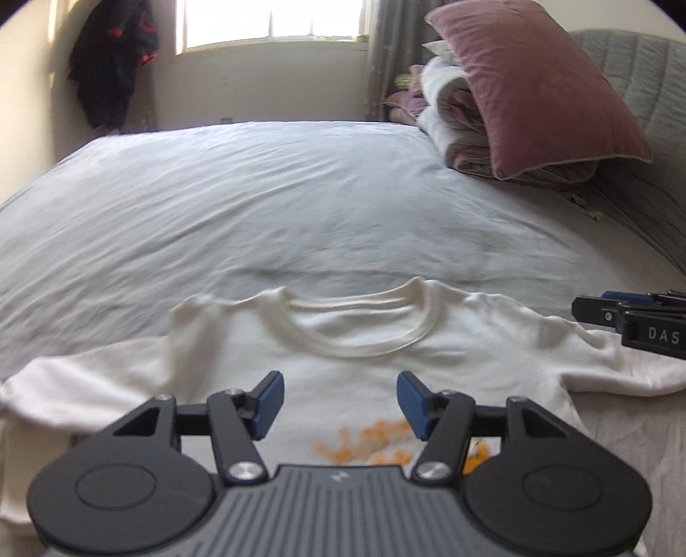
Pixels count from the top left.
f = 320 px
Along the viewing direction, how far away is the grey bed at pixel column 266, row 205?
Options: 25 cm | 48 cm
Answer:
48 cm
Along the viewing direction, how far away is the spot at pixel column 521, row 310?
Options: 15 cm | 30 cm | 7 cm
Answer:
30 cm
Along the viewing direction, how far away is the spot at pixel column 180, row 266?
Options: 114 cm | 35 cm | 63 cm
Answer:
35 cm
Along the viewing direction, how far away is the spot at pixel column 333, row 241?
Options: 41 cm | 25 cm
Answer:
41 cm
